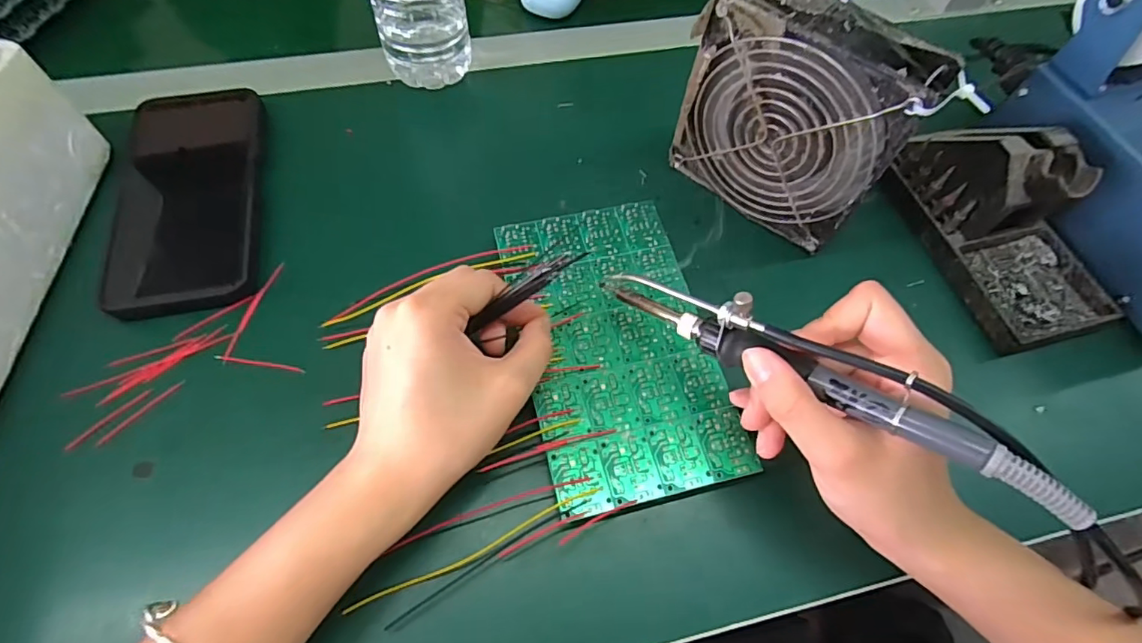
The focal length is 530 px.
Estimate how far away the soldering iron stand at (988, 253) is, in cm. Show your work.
Edge pixels: (882, 180), (1101, 178)
Actual size parallel to the image plane ≈ 13.2 cm
Size in pixels = √((1101 − 882)² + (180 − 178)²) = 219 px
Depth = focal length × actual size / size in pixels = 530 × 13.2 / 219 = 31.9 cm
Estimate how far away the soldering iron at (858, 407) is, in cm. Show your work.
Edge pixels: (606, 276), (1097, 516)
Actual size parallel to the image plane ≈ 22.8 cm
Size in pixels = √((1097 − 606)² + (516 − 276)²) = 547 px
Depth = focal length × actual size / size in pixels = 530 × 22.8 / 547 = 22.1 cm
